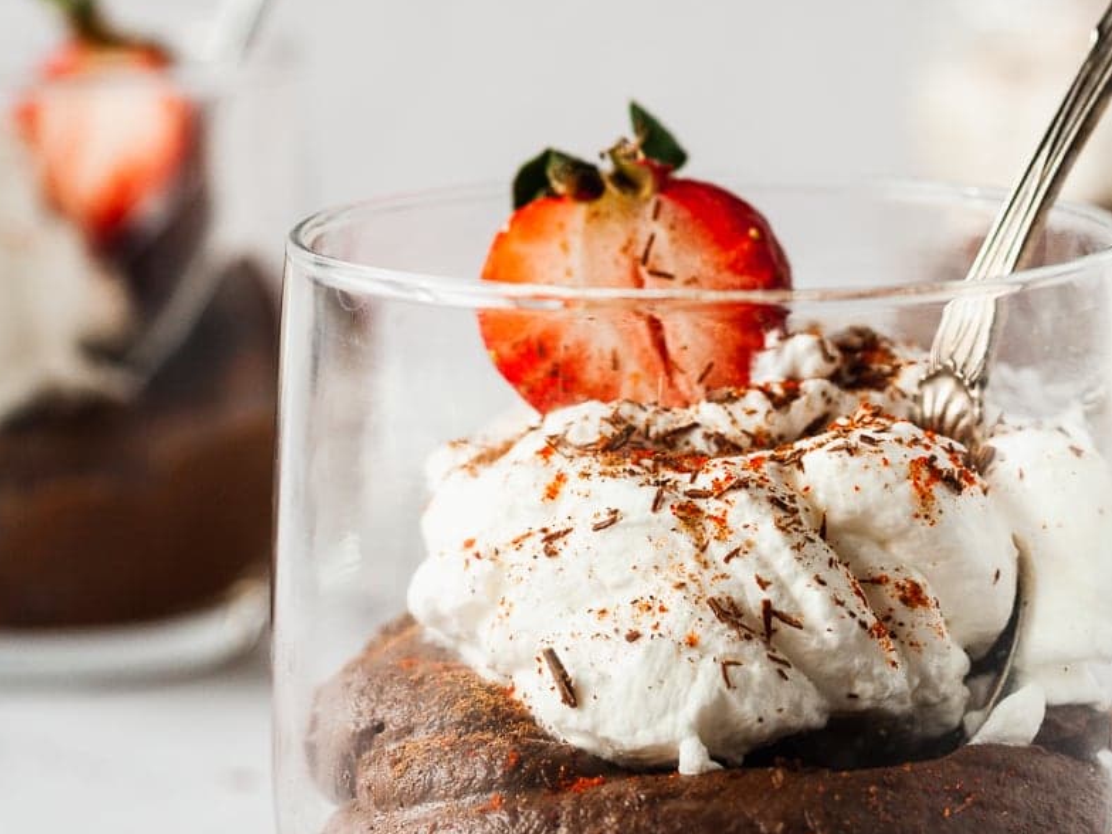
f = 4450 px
1. Work out how far the point at (789, 782) is from the camera's viewpoint. (in centimetres) Digits only.
38.2
2. please estimate depth for the sliced strawberry half at pixel (630, 257)
(in centimetres) Digits only.
41.3
3. Does the point at (423, 492) lie beyond 70 cm of the camera? Write 1 for yes and 0 for no.
0
